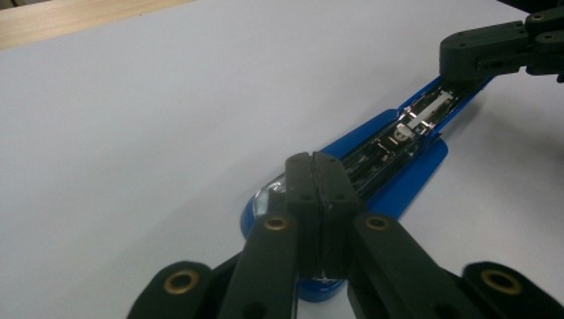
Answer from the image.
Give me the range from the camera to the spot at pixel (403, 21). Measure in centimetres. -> 30.5 cm
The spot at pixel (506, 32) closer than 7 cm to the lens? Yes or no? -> No
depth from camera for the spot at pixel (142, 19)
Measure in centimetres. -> 23.6 cm
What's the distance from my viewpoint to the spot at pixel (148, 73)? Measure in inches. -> 7.8 in
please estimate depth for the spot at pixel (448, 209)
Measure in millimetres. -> 165 mm
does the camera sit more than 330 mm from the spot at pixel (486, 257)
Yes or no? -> No
